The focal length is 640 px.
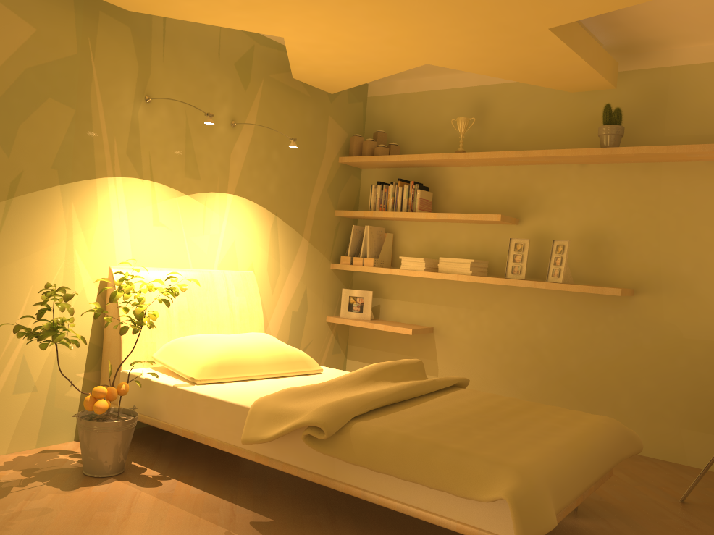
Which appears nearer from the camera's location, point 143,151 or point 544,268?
point 143,151

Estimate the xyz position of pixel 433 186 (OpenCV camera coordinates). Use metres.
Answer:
(0.56, -0.59, 4.68)

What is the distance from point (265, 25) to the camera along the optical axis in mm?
3203

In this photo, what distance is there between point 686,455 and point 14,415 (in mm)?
3554

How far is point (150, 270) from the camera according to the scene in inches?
136

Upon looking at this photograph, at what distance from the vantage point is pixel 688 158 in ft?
11.9

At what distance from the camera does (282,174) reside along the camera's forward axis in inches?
171

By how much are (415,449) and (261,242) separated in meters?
2.35

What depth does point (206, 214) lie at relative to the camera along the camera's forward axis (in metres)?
3.83

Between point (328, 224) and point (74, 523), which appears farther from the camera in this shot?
point (328, 224)

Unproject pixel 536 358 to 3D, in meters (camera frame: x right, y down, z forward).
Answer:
(1.17, 0.60, 4.19)

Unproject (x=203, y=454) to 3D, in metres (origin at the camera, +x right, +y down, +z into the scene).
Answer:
(-0.76, 0.93, 3.19)

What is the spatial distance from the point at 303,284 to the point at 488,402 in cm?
199

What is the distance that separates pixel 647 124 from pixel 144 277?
9.97 ft

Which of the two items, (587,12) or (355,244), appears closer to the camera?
(587,12)

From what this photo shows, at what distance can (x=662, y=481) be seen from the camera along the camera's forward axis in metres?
3.34

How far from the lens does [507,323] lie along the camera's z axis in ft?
14.1

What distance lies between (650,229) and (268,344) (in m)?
2.34

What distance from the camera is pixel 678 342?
3703 mm

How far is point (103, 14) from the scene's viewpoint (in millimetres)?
3198

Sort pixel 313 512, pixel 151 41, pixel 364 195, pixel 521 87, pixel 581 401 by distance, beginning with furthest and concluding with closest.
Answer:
pixel 364 195, pixel 521 87, pixel 581 401, pixel 151 41, pixel 313 512

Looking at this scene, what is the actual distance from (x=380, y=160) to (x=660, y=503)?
9.03 ft

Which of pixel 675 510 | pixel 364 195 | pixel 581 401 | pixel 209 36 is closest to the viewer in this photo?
pixel 675 510
